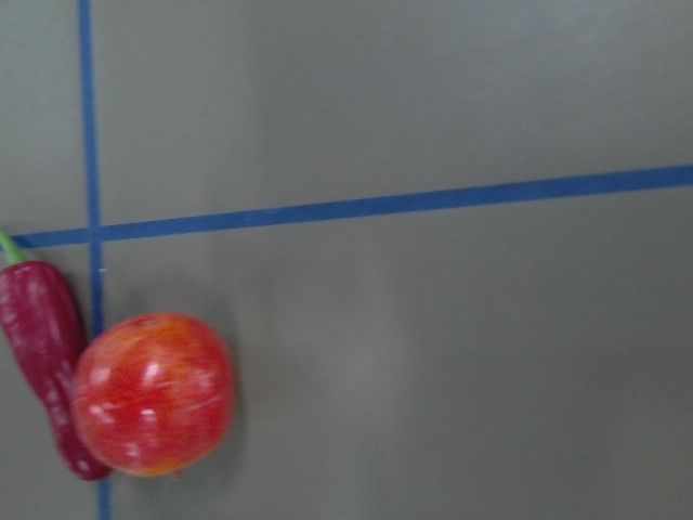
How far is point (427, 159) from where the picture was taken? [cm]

26.9 cm.

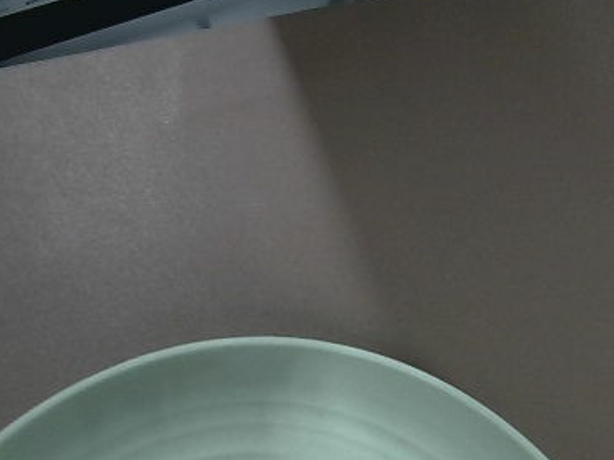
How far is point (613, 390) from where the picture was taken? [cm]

28.4 cm.

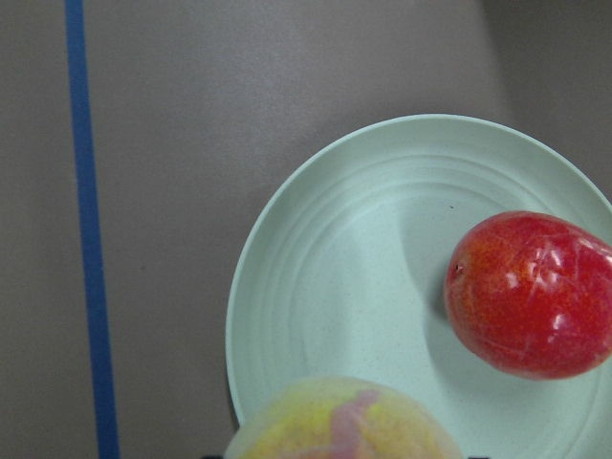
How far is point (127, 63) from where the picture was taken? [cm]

26.5 cm.

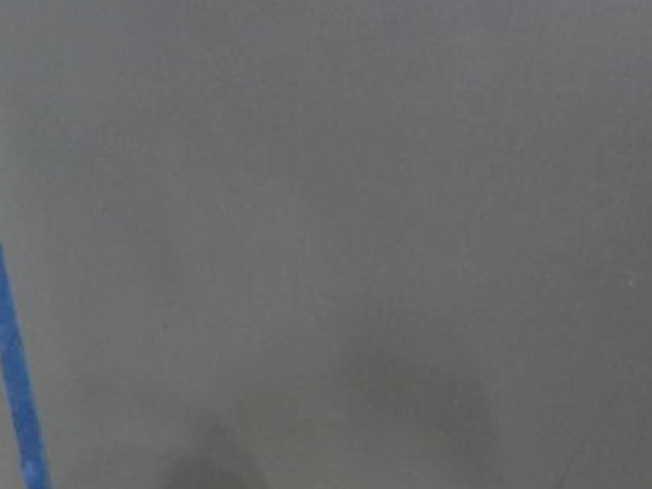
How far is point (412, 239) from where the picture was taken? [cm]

25.3 cm.

